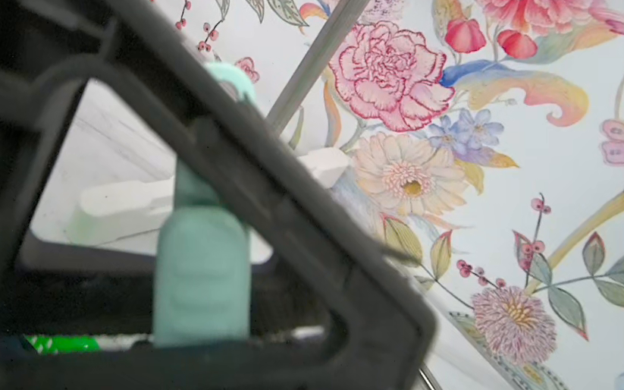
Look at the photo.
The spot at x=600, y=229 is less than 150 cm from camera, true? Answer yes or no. yes
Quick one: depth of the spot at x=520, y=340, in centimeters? 72.3 cm
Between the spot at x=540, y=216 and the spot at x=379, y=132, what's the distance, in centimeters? 19.4 cm
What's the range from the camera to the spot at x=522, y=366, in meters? 0.732 m
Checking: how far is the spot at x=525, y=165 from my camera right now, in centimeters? 64.9 cm
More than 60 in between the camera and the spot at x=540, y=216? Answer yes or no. no
